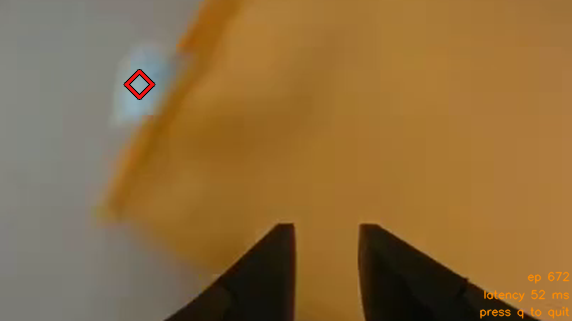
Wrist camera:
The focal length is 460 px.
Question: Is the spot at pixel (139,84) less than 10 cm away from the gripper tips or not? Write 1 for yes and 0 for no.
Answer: 1

